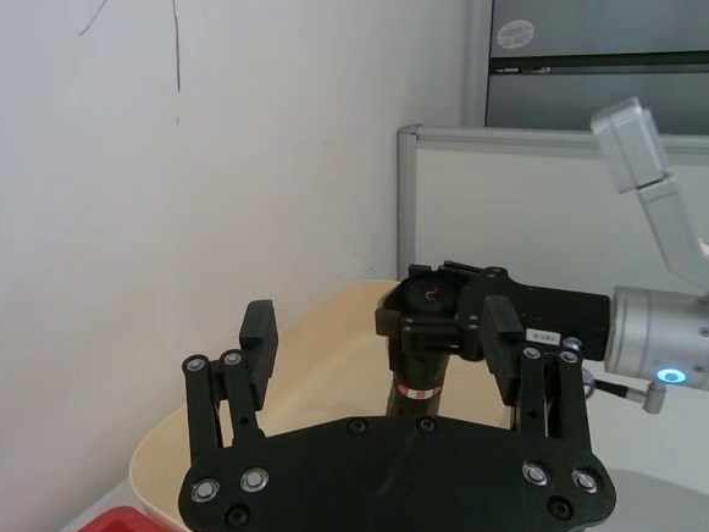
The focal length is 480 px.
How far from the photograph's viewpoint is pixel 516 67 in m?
0.82

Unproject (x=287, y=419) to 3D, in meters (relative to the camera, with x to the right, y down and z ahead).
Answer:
(-0.069, 0.159, 0.496)

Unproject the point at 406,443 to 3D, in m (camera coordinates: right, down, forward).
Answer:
(0.013, 0.043, 0.115)

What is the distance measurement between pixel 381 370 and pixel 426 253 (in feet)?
0.88

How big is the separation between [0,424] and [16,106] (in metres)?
0.21

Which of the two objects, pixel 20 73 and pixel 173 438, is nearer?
pixel 20 73

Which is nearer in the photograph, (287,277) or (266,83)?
(266,83)

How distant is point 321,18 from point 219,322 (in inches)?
13.36

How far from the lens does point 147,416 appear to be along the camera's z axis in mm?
435

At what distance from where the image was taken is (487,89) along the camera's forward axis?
0.85 metres

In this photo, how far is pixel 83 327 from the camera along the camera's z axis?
36.5 centimetres

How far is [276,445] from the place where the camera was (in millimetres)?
116

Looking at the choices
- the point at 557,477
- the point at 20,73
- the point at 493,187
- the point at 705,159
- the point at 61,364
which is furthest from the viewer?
the point at 493,187

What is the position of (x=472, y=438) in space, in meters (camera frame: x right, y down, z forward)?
(0.029, 0.042, 0.115)

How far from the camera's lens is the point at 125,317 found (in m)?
0.40

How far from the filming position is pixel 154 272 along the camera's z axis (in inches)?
16.24

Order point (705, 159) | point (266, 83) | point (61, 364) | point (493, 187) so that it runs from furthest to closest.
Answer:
point (493, 187), point (705, 159), point (266, 83), point (61, 364)

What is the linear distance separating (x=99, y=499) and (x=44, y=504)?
5.0 centimetres

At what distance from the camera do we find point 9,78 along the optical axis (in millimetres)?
284

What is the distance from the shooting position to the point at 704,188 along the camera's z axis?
570 millimetres

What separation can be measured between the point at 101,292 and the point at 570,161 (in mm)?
564

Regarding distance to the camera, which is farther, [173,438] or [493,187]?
[493,187]

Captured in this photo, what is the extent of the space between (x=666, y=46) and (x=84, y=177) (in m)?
0.80
